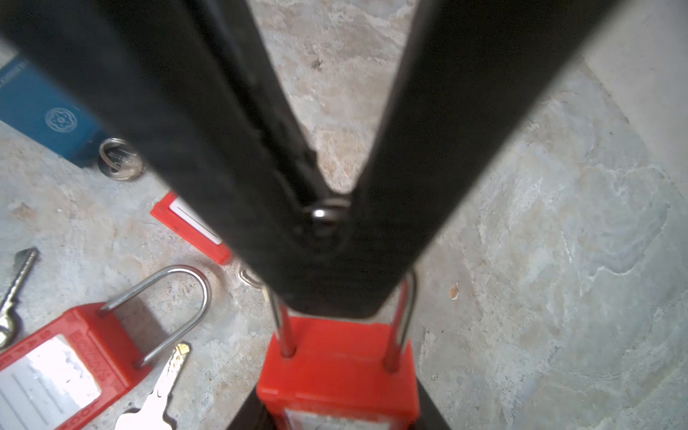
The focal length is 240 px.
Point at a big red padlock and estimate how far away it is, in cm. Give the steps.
Position in the image: (77, 364)
Edges: (73, 308), (128, 391)
Span in pixels = sqrt((128 - 73)^2 + (391 - 308)^2) = 100 px
Actual span ≈ 3.8 cm
Depth = focal length * actual span / span in pixels = 240 * 3.8 / 100 = 9.1 cm
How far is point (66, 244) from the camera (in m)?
0.11
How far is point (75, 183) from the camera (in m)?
0.12
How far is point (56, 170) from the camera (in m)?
0.12
